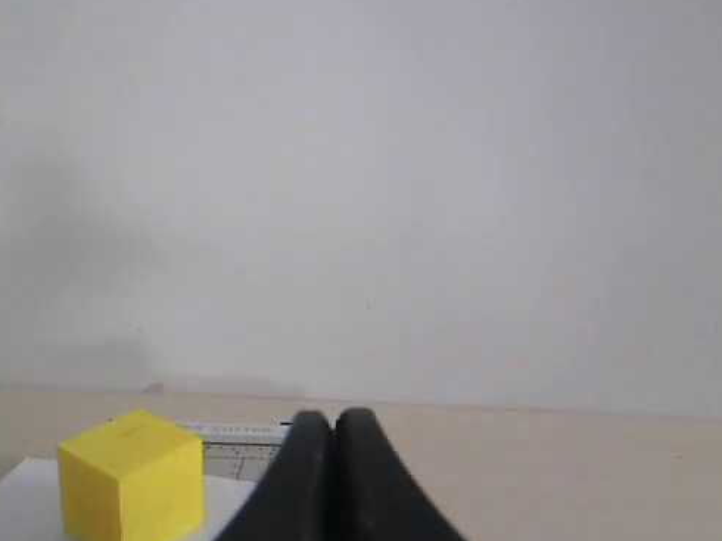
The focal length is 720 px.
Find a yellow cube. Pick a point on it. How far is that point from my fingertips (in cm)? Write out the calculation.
Where the fingertips would meet: at (334, 459), depth ≈ 12.0 cm
Yellow cube: at (131, 470), depth ≈ 41.0 cm
Ahead = object depth − fingertip depth = 41.0 − 12.0 = 29.0 cm
Right of the fingertips ≈ -11.5 cm
Down from the fingertips ≈ 8.3 cm
Straight-line distance = √(ahead² + right² + down²) = √(29.0² + (-11.5)² + 8.3²) = 32.3 cm
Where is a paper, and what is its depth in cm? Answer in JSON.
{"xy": [13, 525], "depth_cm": 46.1}
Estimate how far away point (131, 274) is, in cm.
70.1
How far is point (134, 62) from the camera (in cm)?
64.2
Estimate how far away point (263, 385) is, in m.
0.726
